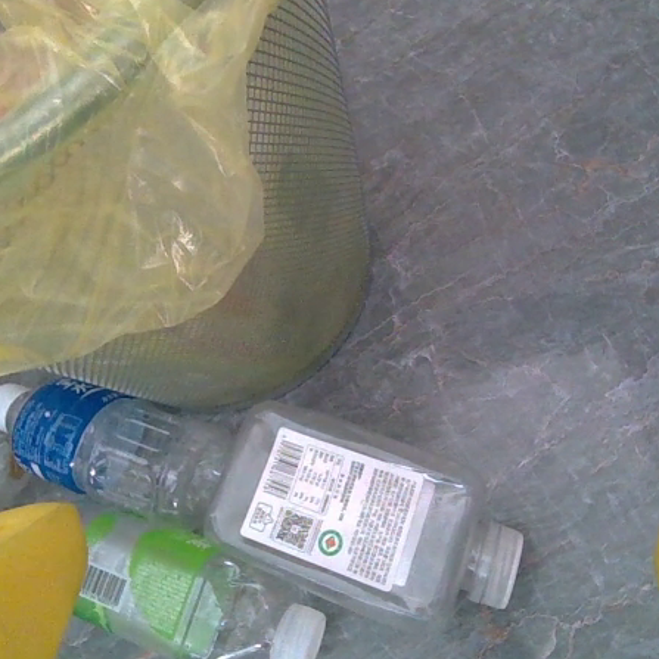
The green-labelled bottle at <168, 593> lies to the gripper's left.
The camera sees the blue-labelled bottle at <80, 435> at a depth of 32.7cm.
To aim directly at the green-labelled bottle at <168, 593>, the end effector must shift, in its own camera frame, down.
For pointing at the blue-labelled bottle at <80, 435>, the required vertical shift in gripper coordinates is down.
